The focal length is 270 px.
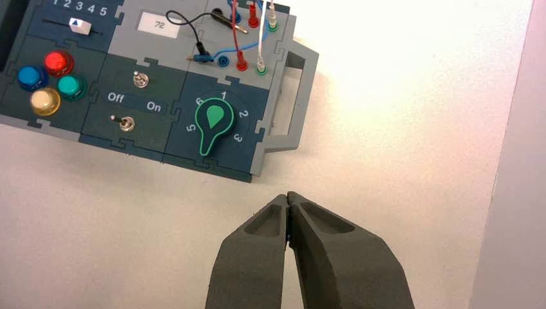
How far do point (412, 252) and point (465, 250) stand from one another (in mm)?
76

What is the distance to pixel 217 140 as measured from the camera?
30.1 centimetres

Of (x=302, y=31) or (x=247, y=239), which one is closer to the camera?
(x=247, y=239)

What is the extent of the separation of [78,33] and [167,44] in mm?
104

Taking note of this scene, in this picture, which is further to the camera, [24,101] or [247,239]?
[24,101]

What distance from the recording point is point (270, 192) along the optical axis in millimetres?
390

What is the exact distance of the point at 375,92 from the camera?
0.407 meters

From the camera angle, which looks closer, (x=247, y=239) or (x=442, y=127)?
(x=247, y=239)

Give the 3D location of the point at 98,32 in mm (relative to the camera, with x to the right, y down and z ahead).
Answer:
(-203, -148, 324)

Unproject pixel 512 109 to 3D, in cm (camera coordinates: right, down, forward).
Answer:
(35.9, -6.8, 39.9)

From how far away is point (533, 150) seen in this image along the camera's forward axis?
365 millimetres

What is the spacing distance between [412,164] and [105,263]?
0.457 m

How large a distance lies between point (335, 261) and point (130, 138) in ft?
0.982

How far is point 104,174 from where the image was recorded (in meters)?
0.392

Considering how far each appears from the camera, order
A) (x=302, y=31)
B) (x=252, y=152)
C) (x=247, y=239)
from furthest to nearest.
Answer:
(x=302, y=31) → (x=252, y=152) → (x=247, y=239)

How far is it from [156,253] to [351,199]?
28.4 centimetres

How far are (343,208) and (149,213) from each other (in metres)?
0.275

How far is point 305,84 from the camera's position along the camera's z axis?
1.046 feet

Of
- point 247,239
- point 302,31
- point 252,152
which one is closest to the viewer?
point 247,239

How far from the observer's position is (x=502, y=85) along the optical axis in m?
0.407

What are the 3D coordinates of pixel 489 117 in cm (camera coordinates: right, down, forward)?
(32.7, -5.7, 40.3)

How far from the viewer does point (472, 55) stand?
16.23 inches

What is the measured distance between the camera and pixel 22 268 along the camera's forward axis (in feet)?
1.237
